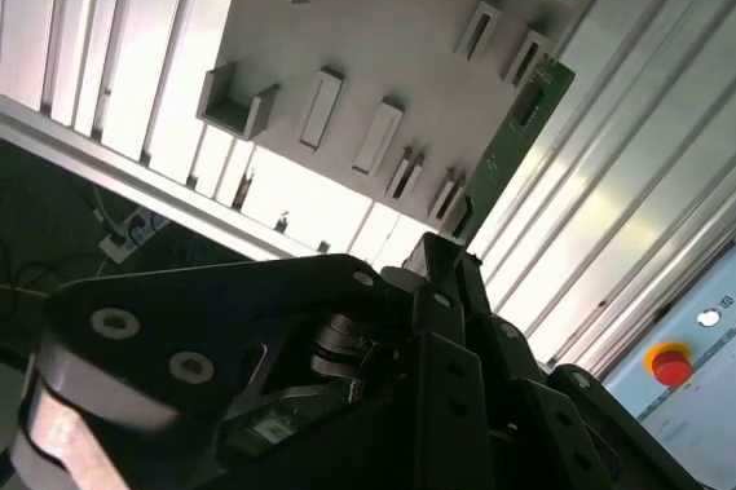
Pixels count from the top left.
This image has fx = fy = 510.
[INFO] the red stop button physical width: 2.9 cm
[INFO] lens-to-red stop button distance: 41.5 cm
